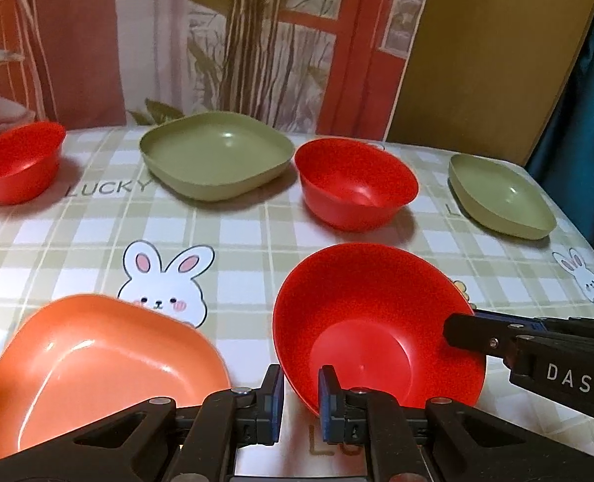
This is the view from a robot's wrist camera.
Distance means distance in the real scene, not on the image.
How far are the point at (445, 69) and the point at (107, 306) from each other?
approximately 0.496 metres
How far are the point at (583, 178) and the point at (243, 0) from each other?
approximately 0.610 metres
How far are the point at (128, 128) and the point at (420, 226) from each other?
approximately 0.352 metres
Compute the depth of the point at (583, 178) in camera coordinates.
approximately 0.510 metres
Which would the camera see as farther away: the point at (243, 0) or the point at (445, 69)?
the point at (445, 69)
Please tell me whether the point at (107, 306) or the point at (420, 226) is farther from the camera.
the point at (420, 226)
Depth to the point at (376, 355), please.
approximately 0.194 metres
